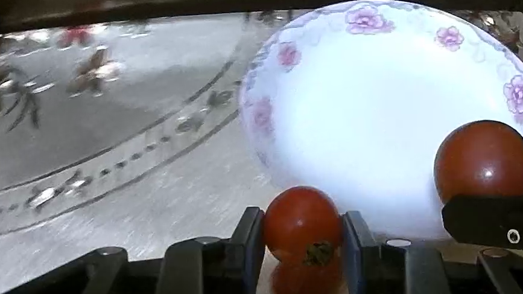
Input: Compared with the small red tomato at (x=300, y=226), is the white floral plate at (x=351, y=98) farther from the camera or closer to it? Return JSON.
Output: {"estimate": "farther"}
Input: Using the white floral plate at (x=351, y=98) as the anchor, which vertical direction in the image is the small red tomato at (x=300, y=226)? Answer up or down. Return JSON.
Output: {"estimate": "down"}
Input: Is the small red tomato at (x=300, y=226) narrow enough to fit between fingers with a 0.0099 m opening? Return JSON.
Output: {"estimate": false}
